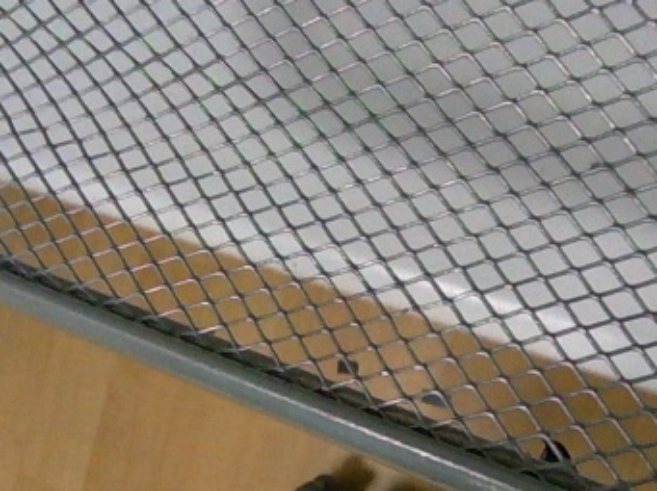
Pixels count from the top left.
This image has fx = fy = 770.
[request] Say how far point x=349, y=426 is from point x=31, y=291.
Options: 42 millimeters | 24 millimeters
[reply] 42 millimeters
[request] Am I right that point x=550, y=476 is closer to the camera than point x=191, y=422, or not?
Options: Yes | No
[reply] Yes
[request] Point x=550, y=476 from point x=99, y=312, distance?
Options: 18 millimeters | 32 millimeters | 94 millimeters | 55 millimeters
[reply] 55 millimeters
